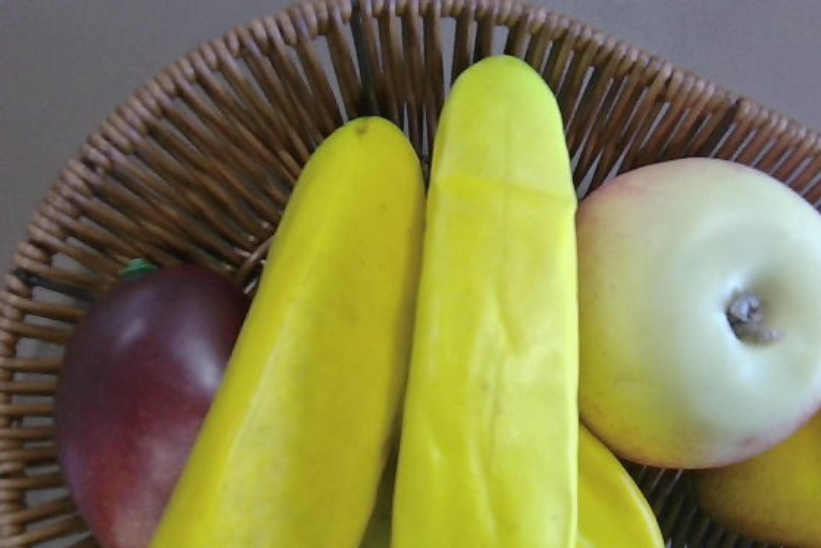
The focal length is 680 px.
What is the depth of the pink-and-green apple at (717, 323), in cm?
16.4
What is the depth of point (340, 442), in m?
0.138
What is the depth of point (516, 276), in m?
0.136
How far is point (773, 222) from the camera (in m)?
0.155
